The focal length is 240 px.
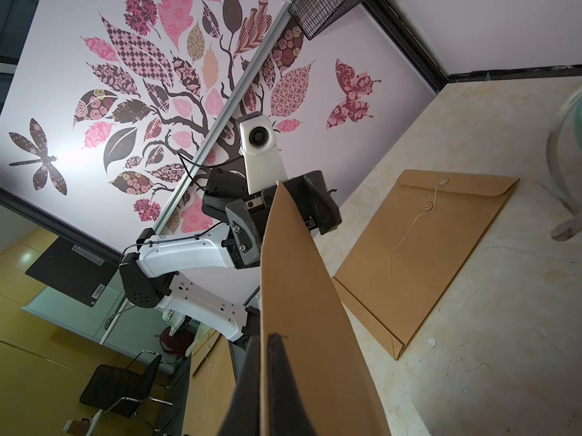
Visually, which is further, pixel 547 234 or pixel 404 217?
pixel 404 217

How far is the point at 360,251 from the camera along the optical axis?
630 mm

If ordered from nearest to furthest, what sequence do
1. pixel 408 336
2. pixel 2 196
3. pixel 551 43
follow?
pixel 408 336 < pixel 551 43 < pixel 2 196

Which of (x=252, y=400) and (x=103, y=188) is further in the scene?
(x=103, y=188)

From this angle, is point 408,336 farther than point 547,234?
Yes

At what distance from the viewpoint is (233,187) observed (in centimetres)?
33.4

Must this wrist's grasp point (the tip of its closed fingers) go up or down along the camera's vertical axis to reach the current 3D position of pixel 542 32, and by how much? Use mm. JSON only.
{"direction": "up", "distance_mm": 351}

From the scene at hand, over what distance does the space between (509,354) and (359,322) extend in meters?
0.230

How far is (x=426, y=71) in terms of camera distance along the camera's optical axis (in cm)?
73.5

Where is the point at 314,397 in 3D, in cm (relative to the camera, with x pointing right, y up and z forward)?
(0.8, -6.6, 10.1)

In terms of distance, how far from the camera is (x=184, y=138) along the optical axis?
69.7 centimetres

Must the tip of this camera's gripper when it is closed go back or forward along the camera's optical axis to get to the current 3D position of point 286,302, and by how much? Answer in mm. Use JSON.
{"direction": "forward", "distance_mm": 18}

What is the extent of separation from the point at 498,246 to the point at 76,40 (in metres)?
0.989

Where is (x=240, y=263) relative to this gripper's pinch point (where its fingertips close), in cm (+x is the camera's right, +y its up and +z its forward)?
(-7.3, -1.9, 29.0)

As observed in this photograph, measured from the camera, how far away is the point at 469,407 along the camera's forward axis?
34.2 cm

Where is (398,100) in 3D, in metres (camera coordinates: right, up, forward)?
(0.320, 0.336, 0.775)

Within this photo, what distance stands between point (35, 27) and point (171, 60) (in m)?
0.329

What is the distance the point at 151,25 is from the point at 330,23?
45.8 centimetres

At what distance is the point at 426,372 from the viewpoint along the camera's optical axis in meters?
0.396

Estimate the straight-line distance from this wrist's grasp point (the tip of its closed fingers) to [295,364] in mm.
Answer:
13

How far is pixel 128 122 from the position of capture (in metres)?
0.650

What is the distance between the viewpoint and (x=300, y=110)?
73.2 centimetres

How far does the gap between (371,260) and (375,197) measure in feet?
0.600

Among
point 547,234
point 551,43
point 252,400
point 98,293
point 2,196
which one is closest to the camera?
point 252,400

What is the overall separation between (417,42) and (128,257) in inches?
34.03

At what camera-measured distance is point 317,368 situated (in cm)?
11.4

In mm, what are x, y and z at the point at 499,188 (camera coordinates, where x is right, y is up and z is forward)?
(344, 47, 451)
